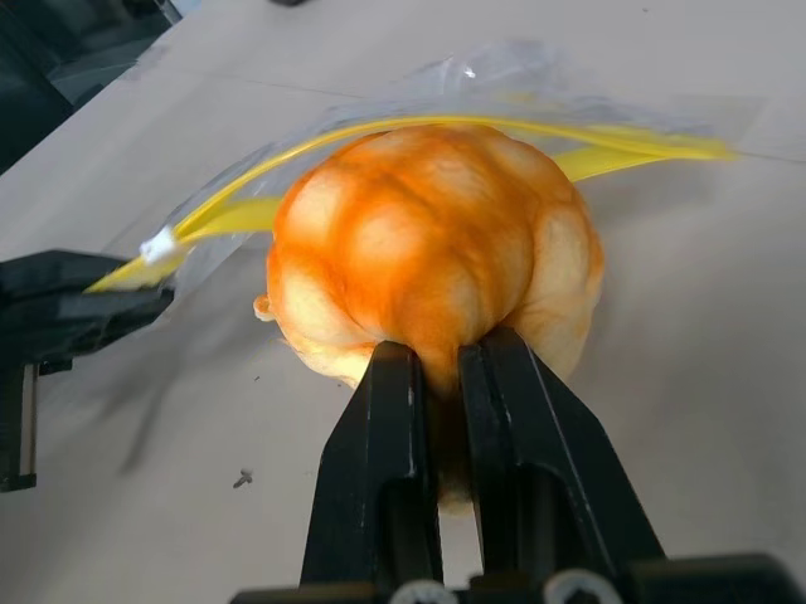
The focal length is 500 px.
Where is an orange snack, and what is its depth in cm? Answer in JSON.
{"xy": [428, 246], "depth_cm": 7.6}
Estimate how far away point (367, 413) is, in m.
0.069
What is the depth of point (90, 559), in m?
0.189
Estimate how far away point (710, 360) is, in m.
0.142
